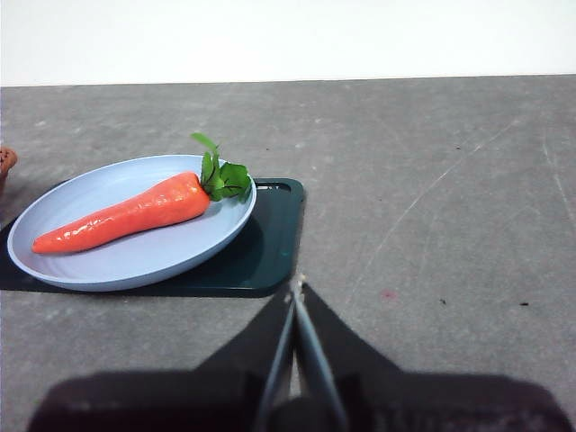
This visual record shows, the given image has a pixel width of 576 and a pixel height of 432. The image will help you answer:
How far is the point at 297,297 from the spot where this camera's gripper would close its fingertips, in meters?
0.010

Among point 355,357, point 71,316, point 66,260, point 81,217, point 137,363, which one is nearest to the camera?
point 355,357

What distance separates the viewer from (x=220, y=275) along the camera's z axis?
309 millimetres

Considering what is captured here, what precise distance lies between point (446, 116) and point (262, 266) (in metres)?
0.389

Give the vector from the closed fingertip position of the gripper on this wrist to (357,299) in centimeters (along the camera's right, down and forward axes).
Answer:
(4.4, 3.1, 16.7)

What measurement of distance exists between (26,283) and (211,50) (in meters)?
0.554

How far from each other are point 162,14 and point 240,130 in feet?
1.031

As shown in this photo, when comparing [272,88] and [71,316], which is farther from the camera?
[272,88]

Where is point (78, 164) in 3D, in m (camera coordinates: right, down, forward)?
(-0.266, -0.062, 0.501)

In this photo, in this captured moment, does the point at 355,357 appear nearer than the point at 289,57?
Yes

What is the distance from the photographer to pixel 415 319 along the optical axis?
10.69 inches

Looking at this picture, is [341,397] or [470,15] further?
[470,15]

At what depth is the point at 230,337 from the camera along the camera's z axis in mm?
269

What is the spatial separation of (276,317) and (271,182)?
1.075ft

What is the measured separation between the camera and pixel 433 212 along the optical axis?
1.226 ft

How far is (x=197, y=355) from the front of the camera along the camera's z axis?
25.8cm

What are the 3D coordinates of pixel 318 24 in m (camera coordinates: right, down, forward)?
(0.039, -0.324, 0.694)

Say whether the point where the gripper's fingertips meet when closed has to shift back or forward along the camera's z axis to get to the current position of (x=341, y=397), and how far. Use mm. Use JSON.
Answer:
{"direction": "back", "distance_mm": 54}

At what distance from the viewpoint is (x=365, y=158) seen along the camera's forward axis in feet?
1.555

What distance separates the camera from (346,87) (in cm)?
70.2

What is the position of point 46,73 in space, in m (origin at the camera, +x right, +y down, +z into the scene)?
(-0.486, -0.277, 0.795)

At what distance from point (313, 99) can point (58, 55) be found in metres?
0.504

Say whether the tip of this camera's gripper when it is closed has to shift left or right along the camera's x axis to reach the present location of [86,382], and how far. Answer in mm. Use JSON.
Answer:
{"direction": "left", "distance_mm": 29}

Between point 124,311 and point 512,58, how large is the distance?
713 millimetres

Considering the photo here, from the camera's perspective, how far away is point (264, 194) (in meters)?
0.409

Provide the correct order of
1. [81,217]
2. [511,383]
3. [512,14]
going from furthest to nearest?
[512,14]
[81,217]
[511,383]

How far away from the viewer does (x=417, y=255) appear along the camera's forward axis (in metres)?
0.326
